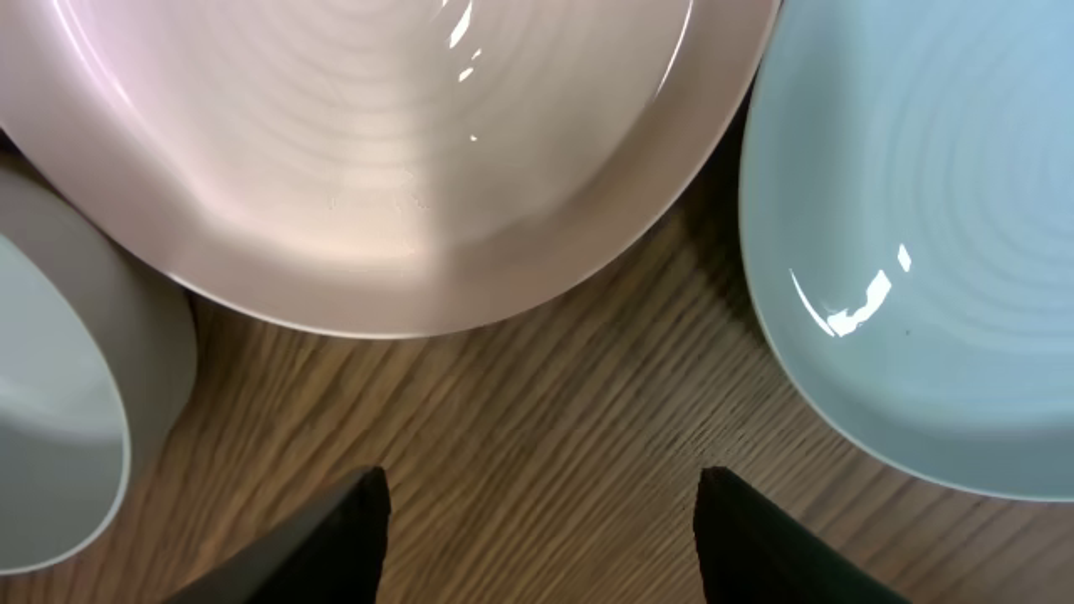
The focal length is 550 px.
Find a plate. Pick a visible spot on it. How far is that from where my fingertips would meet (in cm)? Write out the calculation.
Where the fingertips would meet: at (531, 499), depth: about 9.5 cm
Plate: at (378, 165), depth: about 14.6 cm
Forward = object depth - fingertip depth = 14.6 - 9.5 = 5.1 cm
Right of the fingertips: about -4.1 cm
Down from the fingertips: about -7.1 cm
Straight-line distance = sqrt(forward^2 + right^2 + down^2) = sqrt(5.1^2 + (-4.1)^2 + (-7.1)^2) = 9.7 cm
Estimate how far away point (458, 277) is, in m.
0.152
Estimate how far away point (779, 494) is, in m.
0.177
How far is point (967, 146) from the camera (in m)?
0.135
